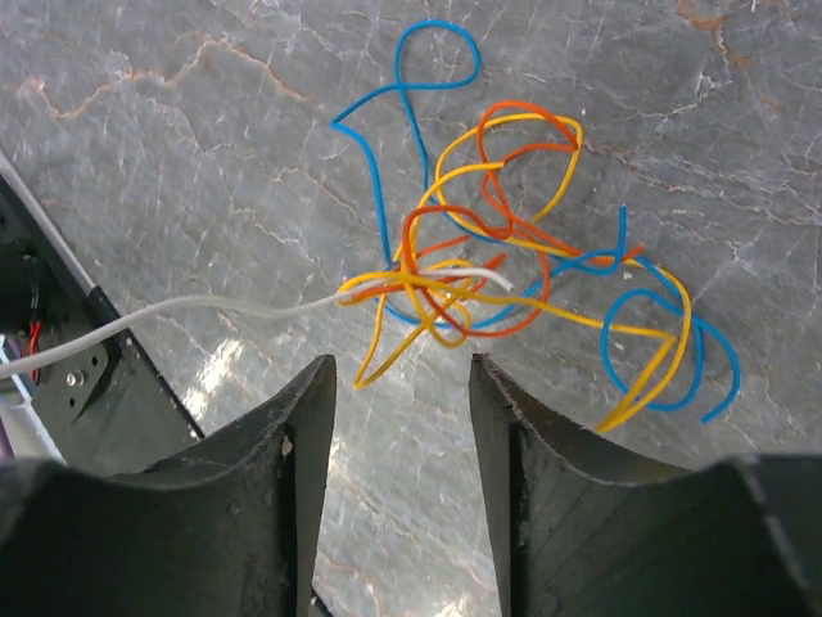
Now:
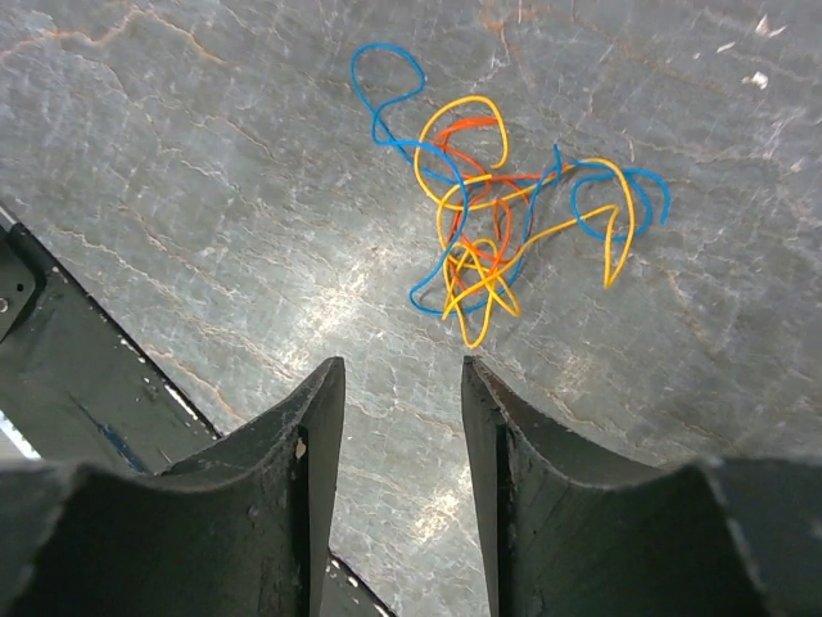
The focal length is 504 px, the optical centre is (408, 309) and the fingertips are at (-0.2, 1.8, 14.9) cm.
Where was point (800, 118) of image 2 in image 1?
out of view
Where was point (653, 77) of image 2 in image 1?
out of view
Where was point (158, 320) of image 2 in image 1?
[228, 414]
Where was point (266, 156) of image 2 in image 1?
[354, 221]
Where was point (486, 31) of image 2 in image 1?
[688, 31]
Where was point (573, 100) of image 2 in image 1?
out of view
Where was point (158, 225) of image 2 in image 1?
[229, 301]
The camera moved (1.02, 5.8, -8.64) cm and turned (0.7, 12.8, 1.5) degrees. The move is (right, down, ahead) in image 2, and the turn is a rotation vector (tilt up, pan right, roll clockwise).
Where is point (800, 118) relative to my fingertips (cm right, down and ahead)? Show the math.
Same point in image 1: out of view, so can't triangulate
Depth by eye ≈ 23.9 cm
Right of the camera ≈ 18.9 cm
Down from the camera ≈ -9.2 cm
From the fingertips = (right, down, depth) - fingertips = (18.9, -9.2, 23.9) - (-0.2, 1.8, 14.9) = (19.1, -11.0, 9.0) cm
Is that point where the fingertips would close? no
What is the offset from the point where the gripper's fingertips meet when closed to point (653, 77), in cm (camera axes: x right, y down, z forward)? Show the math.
Same point in image 1: out of view, so can't triangulate
Depth by eye ≈ 25.4 cm
Right of the camera ≈ 12.5 cm
Down from the camera ≈ -11.8 cm
From the fingertips = (right, down, depth) - fingertips = (12.5, -11.8, 25.4) - (-0.2, 1.8, 14.9) = (12.7, -13.6, 10.5) cm
Is that point where the fingertips would close? no
